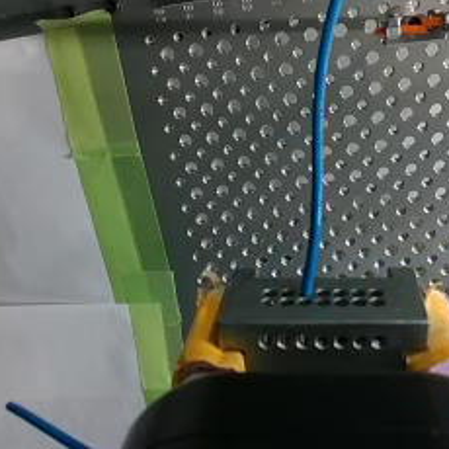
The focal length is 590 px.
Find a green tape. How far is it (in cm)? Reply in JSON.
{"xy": [81, 43], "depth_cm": 41.0}
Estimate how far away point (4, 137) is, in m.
0.438
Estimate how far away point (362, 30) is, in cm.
39.3
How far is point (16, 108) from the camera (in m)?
0.429
